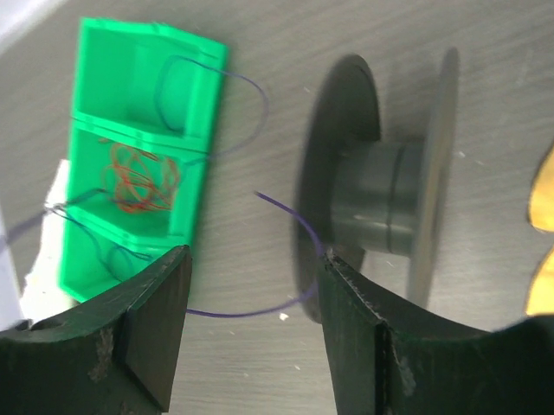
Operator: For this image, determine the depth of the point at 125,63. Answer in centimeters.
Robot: 49.3 cm.
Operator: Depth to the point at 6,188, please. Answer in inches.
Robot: 27.4 in.
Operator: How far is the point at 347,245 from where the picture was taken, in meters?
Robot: 0.272 m.
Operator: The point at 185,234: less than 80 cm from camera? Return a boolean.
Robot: True
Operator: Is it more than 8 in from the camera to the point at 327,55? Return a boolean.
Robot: True
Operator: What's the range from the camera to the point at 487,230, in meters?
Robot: 0.340 m.
